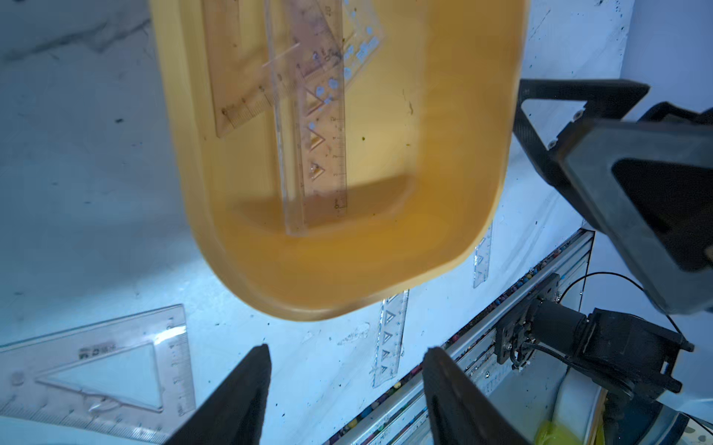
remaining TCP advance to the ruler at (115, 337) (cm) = 1.8
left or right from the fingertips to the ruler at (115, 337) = left
